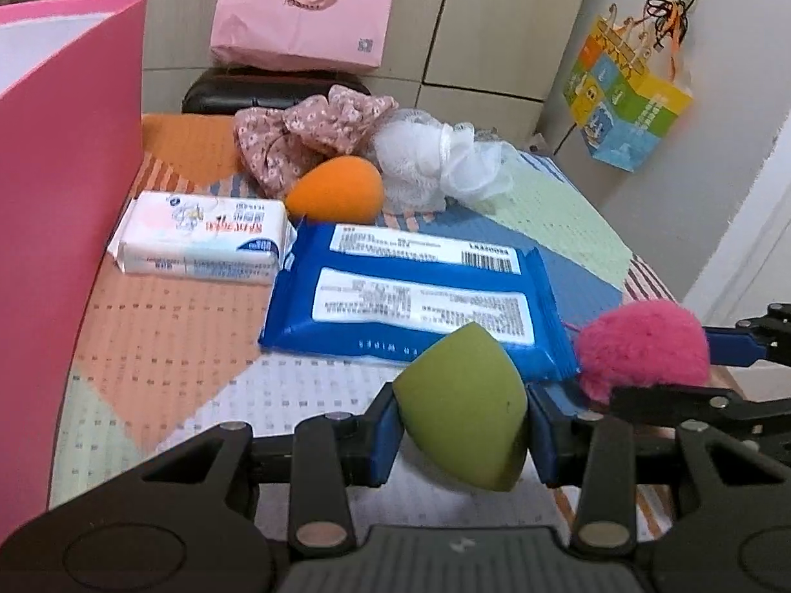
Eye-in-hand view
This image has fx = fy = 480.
To slide the green beauty sponge horizontally in the image until it touches the white tissue pack, which way does the green beauty sponge move, left or right? left
If someone who confuses left with right were asked to point at the object on the left here, which would they point at, the white tissue pack or the green beauty sponge? the green beauty sponge
To make 'the green beauty sponge is ___ the camera than the white tissue pack' true, which would you put in the blank, farther from or closer to? closer to
